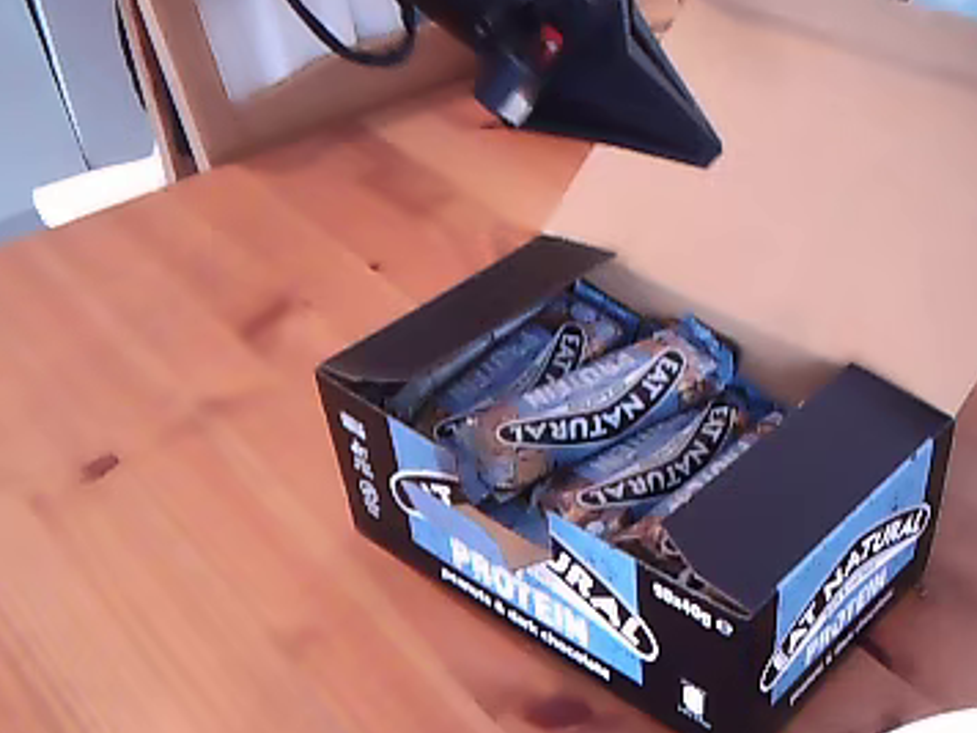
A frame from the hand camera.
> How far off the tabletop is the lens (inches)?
15.8 inches.
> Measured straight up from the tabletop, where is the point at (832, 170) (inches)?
5.3 inches.
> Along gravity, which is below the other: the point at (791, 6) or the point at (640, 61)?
The point at (791, 6).
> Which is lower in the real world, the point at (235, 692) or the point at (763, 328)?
The point at (235, 692).
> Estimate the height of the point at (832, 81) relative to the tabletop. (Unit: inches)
6.3 inches.
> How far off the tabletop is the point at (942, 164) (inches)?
5.8 inches.
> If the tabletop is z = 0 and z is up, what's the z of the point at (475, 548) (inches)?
1.7 inches.
